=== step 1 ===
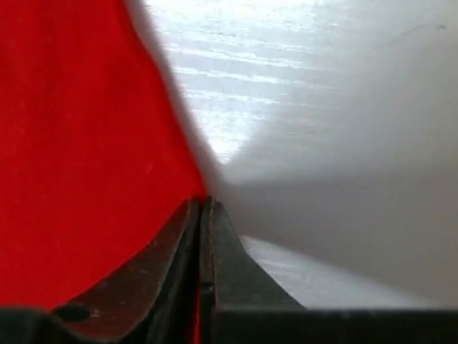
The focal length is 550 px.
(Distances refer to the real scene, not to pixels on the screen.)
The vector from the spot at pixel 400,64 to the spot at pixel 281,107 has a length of 1.2 inches.
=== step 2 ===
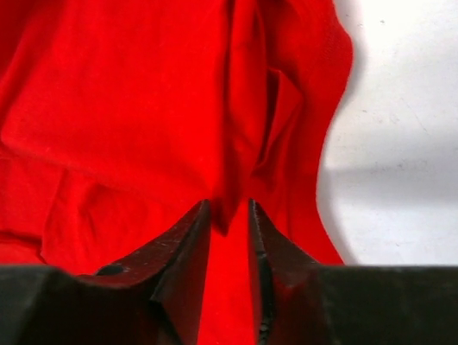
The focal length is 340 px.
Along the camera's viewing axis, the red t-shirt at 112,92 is 7.7 inches out.
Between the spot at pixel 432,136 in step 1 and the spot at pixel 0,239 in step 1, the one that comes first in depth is the spot at pixel 432,136 in step 1.
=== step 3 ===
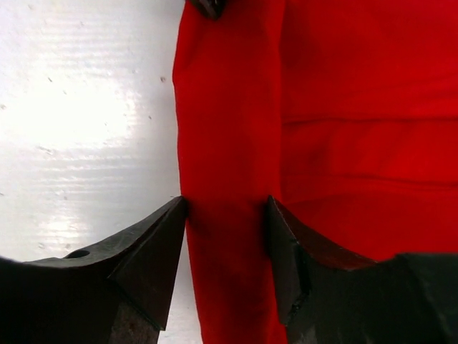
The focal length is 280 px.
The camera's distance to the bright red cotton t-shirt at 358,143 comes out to 6.5 inches.
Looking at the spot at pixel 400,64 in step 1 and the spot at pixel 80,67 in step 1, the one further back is the spot at pixel 80,67 in step 1.
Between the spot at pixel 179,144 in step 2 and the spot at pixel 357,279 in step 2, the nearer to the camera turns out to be the spot at pixel 357,279 in step 2.
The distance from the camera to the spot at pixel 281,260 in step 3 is 4.0 inches.
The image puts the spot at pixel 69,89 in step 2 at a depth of 7.8 inches.
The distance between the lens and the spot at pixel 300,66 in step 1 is 5.0 inches.
